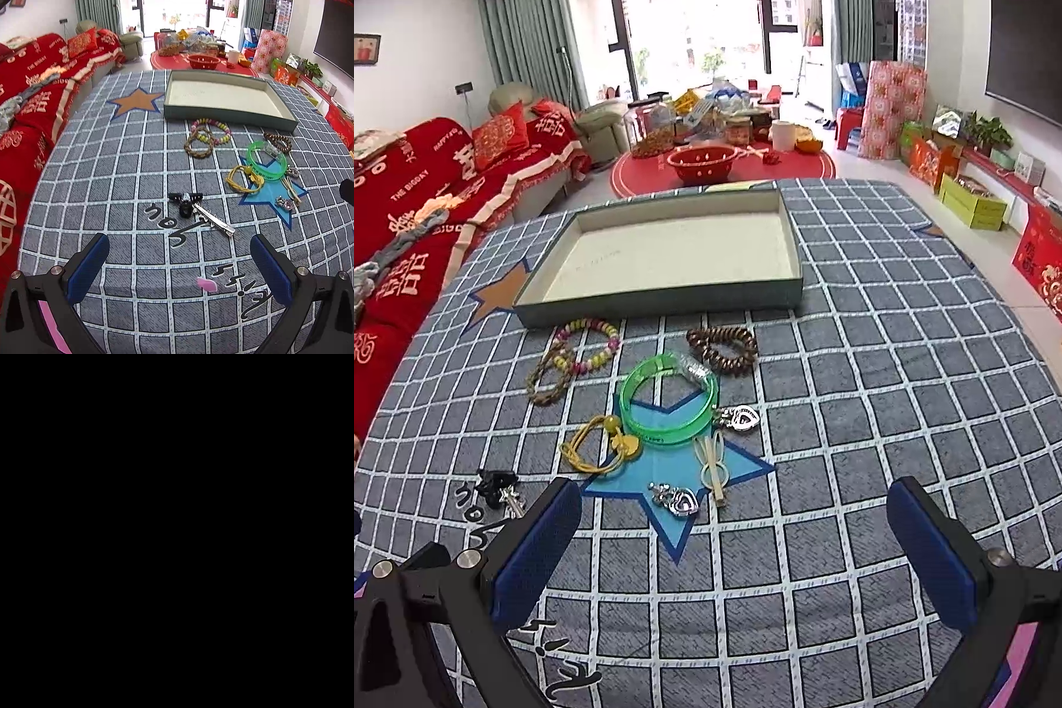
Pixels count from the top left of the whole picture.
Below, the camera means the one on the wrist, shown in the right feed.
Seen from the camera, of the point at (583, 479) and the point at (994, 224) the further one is the point at (994, 224).
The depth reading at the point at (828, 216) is four hundred thirty-nine millimetres.
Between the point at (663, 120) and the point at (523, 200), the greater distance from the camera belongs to the point at (523, 200).
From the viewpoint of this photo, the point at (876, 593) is one hundred fifty-seven millimetres away.
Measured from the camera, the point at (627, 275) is three hundred eighty-seven millimetres away.
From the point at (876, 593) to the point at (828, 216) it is four hundred thirty-one millimetres.
